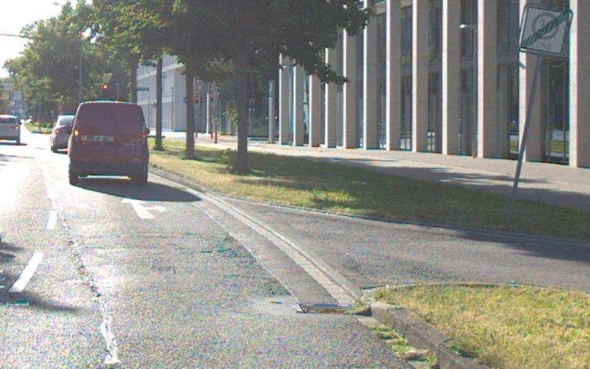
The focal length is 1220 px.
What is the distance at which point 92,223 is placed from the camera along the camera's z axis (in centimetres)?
1757

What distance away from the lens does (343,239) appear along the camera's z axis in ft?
53.6

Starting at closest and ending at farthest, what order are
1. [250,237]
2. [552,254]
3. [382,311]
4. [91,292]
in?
[382,311], [91,292], [552,254], [250,237]

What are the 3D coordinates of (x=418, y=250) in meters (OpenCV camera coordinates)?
(1.48, 0.75, 15.10)

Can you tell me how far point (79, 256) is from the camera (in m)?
13.6

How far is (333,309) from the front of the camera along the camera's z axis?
1058 cm

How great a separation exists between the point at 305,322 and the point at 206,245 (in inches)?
222

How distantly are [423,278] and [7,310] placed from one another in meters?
3.81

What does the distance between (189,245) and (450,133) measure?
113 feet

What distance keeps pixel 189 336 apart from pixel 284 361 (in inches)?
36.9

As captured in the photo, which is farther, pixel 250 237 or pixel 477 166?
pixel 477 166

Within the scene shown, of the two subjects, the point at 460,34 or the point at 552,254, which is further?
the point at 460,34

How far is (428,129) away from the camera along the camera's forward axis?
52372 mm

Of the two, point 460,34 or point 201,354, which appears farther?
point 460,34

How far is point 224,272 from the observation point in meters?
12.6

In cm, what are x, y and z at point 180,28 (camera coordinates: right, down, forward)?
(-393, -509, 4167)

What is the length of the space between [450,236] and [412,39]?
3630cm

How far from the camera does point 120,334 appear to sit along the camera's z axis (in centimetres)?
879

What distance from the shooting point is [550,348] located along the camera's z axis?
7.69 metres

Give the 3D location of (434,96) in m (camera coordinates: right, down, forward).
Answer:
(6.29, -3.82, 56.55)

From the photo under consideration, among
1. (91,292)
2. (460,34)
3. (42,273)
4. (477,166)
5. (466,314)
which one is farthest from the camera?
(460,34)

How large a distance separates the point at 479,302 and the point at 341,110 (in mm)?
62496

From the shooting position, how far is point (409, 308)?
982 centimetres
